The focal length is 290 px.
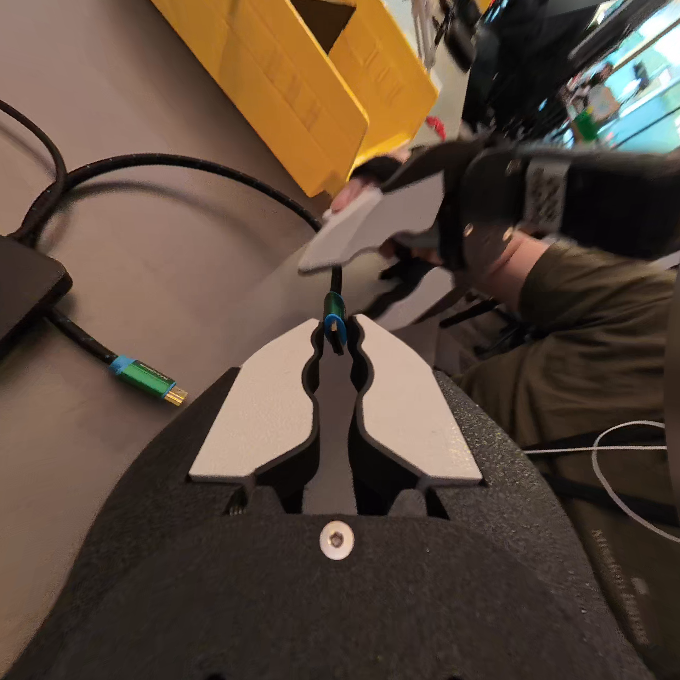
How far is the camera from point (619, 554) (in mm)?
233

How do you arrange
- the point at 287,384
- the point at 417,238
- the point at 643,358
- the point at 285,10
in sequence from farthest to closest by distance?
the point at 643,358
the point at 285,10
the point at 417,238
the point at 287,384

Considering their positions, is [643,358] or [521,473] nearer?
[521,473]

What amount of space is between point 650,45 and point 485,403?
6.58m

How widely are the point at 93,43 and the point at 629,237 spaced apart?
37.4 centimetres

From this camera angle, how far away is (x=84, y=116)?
0.20 meters

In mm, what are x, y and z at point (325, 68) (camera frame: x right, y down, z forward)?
(-11, -205, 216)

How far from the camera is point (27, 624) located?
0.12 meters

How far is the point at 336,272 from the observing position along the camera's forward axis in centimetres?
18.1

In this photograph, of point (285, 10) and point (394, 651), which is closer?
point (394, 651)

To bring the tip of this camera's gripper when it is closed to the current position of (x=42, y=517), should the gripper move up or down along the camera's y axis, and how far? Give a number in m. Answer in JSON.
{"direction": "down", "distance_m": 0.092}

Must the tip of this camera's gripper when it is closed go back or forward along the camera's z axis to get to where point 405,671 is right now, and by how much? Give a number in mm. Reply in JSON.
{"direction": "back", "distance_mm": 107}

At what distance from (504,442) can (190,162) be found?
0.27 metres

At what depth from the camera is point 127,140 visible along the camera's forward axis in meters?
0.21

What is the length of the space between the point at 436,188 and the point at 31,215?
0.22 m

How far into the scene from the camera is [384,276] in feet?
0.90

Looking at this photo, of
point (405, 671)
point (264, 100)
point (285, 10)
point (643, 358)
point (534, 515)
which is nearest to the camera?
point (405, 671)

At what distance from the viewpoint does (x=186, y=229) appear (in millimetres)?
217

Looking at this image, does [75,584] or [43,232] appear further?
[43,232]

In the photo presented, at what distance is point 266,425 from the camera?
0.07 meters

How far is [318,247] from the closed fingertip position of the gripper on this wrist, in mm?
40

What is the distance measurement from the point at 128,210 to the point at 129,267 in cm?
4.4

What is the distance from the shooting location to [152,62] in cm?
24.1

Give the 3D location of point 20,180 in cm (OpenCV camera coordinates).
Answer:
(-18.6, -9.3, 16.5)

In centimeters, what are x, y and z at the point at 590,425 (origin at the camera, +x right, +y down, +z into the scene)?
(25.8, 8.8, 29.4)

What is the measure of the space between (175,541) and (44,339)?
169 mm

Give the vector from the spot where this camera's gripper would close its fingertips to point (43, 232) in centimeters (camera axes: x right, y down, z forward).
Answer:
(-17.0, -5.4, 2.1)
